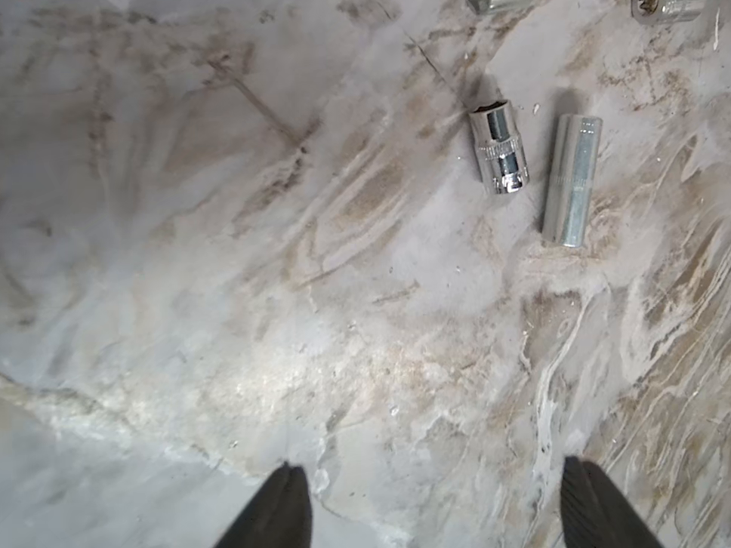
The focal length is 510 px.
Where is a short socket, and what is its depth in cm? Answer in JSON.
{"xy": [495, 128], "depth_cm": 17.4}
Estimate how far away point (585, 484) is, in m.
0.085
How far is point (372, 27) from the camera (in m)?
0.161
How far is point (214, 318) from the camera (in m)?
0.154
